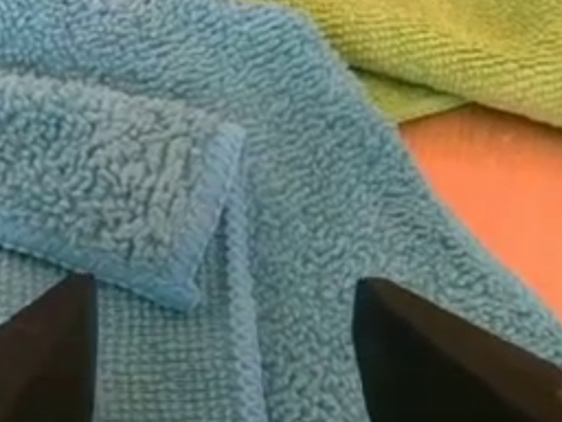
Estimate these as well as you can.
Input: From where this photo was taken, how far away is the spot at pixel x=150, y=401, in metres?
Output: about 0.113 m
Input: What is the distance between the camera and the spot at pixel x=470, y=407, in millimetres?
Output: about 79 mm
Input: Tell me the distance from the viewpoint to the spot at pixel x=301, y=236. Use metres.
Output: about 0.143 m
